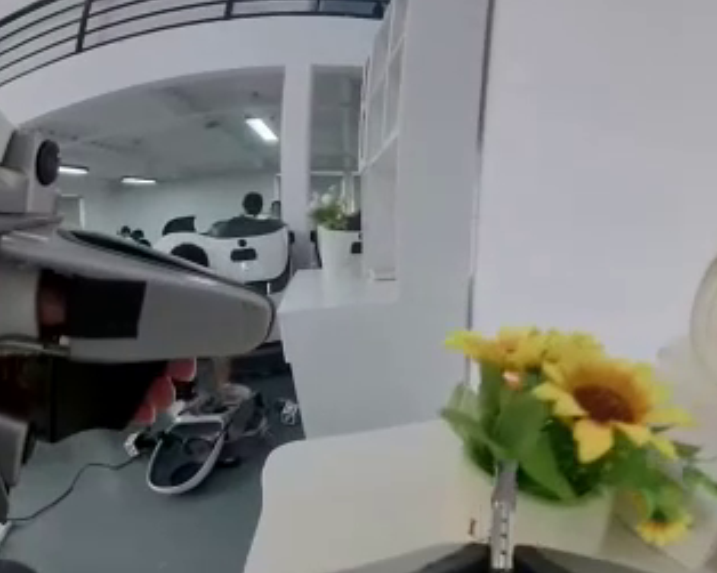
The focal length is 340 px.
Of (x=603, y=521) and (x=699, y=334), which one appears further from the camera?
(x=699, y=334)

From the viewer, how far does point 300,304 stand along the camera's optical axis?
1.18 metres

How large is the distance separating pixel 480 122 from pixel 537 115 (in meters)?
0.38

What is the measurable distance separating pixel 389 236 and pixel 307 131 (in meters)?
1.87

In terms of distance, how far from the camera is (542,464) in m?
0.14

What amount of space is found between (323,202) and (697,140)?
1.40 m

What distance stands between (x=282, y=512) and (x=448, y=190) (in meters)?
0.99

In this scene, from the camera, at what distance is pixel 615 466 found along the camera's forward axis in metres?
0.13

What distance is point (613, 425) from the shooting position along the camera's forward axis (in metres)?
0.11

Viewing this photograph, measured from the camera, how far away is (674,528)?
0.366 feet

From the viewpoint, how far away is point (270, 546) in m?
0.23

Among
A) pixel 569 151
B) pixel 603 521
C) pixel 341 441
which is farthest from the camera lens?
pixel 569 151

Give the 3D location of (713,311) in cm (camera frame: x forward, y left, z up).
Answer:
(19.7, -30.3, -0.2)

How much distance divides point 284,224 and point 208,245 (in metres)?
0.49

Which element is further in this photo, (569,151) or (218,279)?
(569,151)

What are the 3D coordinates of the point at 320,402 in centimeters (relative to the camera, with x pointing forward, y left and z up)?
(117.1, 14.1, -38.3)

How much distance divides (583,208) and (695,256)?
27.9 centimetres

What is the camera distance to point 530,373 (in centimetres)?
16.4

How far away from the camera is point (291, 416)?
190.9 centimetres

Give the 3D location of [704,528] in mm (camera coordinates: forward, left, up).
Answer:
(106, -211, -151)

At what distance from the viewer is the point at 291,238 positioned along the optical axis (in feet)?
9.77

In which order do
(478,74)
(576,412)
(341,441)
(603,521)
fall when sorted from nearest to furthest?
(576,412) → (603,521) → (341,441) → (478,74)

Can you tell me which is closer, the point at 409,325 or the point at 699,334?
the point at 699,334
